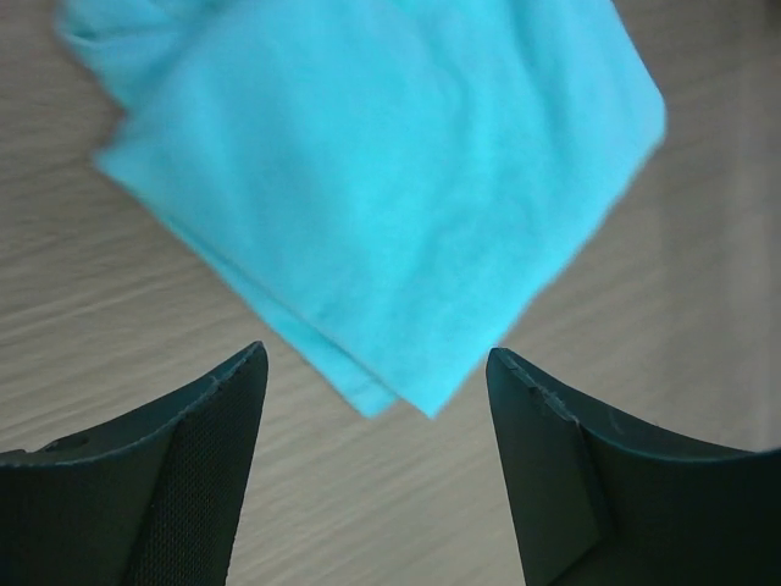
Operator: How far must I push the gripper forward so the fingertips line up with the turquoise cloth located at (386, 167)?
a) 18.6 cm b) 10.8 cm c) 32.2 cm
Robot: b) 10.8 cm
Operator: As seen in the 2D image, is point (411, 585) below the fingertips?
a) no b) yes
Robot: b) yes
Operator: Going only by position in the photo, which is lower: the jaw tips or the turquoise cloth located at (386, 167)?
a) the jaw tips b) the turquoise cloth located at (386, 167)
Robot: a) the jaw tips
